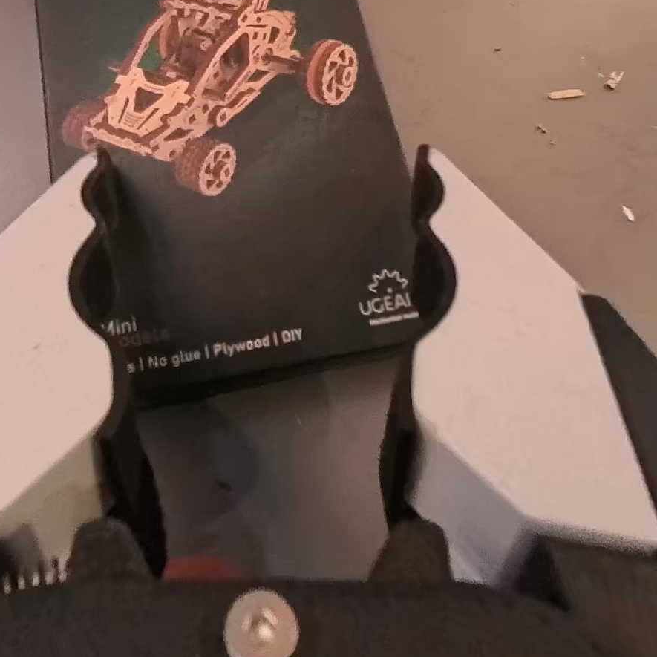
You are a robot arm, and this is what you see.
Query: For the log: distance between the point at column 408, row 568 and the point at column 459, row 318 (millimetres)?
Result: 37
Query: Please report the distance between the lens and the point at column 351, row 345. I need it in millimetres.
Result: 147
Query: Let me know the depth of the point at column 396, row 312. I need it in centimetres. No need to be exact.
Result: 15
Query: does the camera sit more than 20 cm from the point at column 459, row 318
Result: No
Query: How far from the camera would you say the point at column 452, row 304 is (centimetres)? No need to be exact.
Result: 9
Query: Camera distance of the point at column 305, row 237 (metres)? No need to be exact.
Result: 0.15
